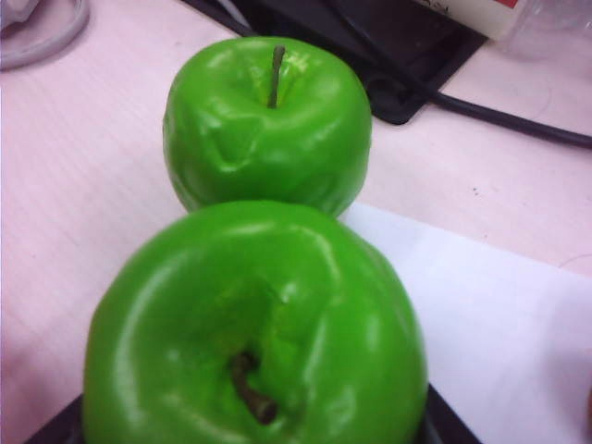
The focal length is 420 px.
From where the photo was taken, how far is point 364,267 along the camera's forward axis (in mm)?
89

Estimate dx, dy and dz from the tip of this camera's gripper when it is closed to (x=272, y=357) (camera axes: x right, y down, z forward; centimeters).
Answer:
(0.3, -1.1, -1.4)

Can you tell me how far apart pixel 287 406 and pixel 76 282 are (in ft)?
0.44

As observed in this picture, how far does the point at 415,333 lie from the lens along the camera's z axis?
89 millimetres

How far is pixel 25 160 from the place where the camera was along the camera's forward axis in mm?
203

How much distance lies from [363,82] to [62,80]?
16.5 cm

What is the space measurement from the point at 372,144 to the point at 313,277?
145 mm

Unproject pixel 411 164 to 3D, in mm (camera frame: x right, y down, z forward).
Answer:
(55, -28, 212)

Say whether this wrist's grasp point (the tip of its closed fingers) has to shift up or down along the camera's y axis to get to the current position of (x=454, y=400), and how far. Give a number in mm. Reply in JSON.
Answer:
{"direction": "down", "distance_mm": 29}

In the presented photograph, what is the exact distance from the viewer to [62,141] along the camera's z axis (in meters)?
0.21

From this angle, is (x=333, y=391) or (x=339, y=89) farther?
(x=339, y=89)

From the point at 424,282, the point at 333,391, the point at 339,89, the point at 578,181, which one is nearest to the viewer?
the point at 333,391

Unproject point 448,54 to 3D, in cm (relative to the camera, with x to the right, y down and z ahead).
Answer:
(8.6, -9.7, 24.7)

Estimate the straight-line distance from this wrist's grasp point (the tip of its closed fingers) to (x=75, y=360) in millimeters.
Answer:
100

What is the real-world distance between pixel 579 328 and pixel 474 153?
9.4 centimetres

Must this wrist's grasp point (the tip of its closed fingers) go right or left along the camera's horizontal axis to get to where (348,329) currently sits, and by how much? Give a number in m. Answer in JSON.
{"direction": "right", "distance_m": 0.018}

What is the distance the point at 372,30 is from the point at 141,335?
219 millimetres

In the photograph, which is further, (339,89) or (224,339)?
(339,89)

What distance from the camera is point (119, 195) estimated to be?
0.20 metres

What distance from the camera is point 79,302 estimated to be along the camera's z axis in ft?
0.56

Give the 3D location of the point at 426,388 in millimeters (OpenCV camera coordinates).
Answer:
(26, 35, 88)

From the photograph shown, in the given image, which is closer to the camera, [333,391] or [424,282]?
[333,391]

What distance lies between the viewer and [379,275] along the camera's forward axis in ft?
0.30

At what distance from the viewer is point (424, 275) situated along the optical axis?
0.18m

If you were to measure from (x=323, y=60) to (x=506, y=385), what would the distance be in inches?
5.44

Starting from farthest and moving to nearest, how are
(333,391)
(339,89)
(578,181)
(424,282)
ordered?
1. (578,181)
2. (424,282)
3. (339,89)
4. (333,391)

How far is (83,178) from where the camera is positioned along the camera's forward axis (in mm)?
200
